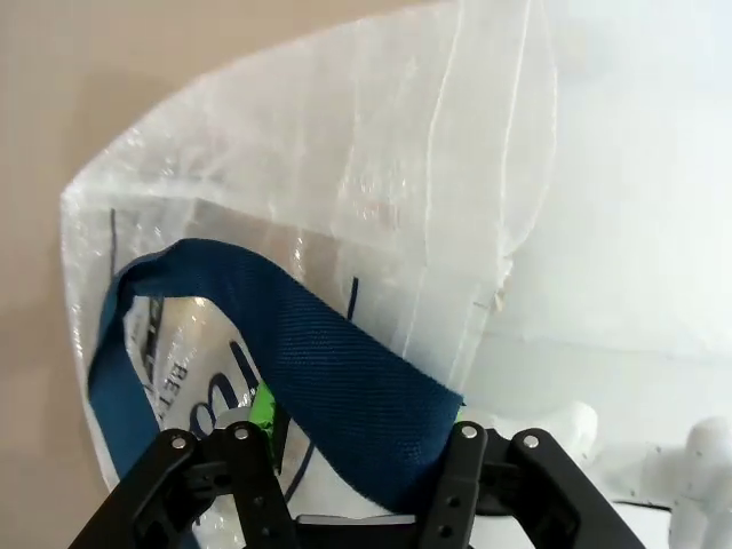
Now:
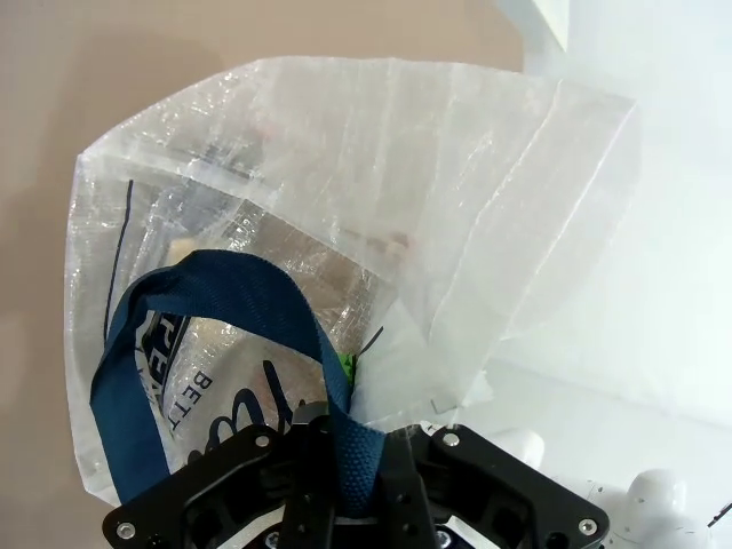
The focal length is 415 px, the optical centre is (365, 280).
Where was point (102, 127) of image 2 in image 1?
[80, 166]
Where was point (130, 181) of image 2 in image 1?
[112, 209]
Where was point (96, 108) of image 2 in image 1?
[72, 150]
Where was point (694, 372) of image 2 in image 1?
out of view
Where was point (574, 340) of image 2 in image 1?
[609, 302]
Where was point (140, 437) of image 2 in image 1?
[133, 430]
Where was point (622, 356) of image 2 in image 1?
[660, 310]
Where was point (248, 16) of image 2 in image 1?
[198, 42]
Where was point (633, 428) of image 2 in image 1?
[683, 381]
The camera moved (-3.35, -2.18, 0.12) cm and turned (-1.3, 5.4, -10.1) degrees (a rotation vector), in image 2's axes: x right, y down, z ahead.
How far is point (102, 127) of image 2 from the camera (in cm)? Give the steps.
Match in image 1: (80, 166)
Lens distortion: too large to triangulate
Depth ≈ 19.0 cm
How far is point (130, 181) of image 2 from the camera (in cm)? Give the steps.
Match in image 1: (112, 209)
Lens distortion: too large to triangulate
Depth ≈ 20.7 cm
